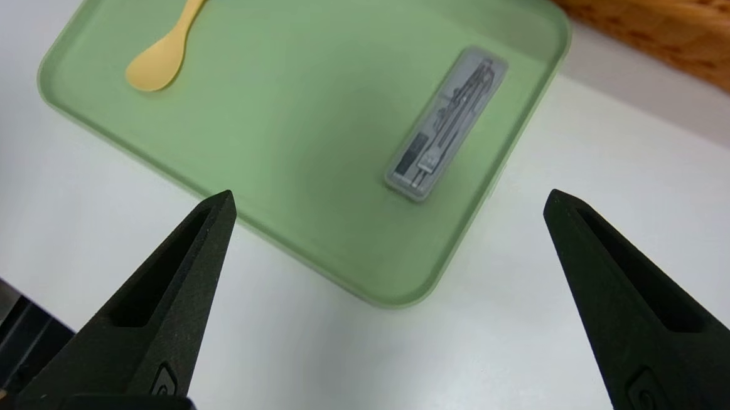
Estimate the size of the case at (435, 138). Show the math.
Actual size: about 13.6 cm
Endpoints: (400, 193), (491, 52)
Size in the image = sqrt((491 - 400)^2 + (193 - 52)^2) = 168 px
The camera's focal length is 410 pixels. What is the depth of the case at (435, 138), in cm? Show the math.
Depth = focal length * actual size / size in the image = 410 * 13.6 / 168 = 33.2 cm
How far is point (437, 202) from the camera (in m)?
0.308
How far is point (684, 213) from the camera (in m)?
0.291
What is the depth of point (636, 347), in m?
0.077
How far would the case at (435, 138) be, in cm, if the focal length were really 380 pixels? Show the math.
Depth = focal length * actual size / size in the image = 380 * 13.6 / 168 = 30.8 cm
